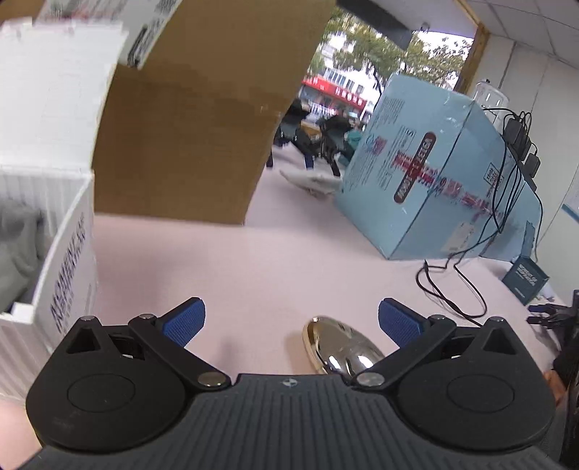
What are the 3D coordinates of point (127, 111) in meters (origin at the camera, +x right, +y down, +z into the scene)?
(-0.138, -0.106, 0.183)

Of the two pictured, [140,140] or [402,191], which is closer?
[140,140]

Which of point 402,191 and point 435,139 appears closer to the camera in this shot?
point 435,139

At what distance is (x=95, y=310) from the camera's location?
0.15 meters

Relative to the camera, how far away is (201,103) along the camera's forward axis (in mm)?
207

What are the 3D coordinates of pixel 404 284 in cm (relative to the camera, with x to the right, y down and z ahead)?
(16.2, 6.9, 35.6)

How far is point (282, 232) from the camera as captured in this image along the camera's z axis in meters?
0.34

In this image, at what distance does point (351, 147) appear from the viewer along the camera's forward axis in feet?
2.53

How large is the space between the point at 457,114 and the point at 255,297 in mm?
344

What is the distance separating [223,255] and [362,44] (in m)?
4.25

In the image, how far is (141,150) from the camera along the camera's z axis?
211 mm

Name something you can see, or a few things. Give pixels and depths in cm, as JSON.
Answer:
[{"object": "white open box", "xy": [69, 268], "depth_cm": 9.9}, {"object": "bottle", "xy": [337, 347], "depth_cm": 18.2}]

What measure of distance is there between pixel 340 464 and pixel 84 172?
17.6 cm

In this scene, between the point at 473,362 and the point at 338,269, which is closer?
the point at 473,362

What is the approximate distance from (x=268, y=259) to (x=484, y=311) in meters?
0.40

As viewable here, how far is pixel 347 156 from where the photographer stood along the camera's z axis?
753 millimetres

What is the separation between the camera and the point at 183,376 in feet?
0.20

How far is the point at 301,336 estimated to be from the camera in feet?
0.67
